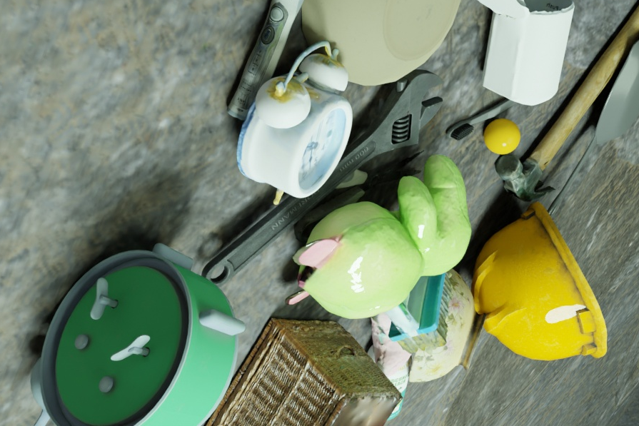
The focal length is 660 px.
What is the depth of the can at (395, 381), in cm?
80.5
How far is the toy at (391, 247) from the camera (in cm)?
60.5
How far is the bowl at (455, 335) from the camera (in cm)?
79.8
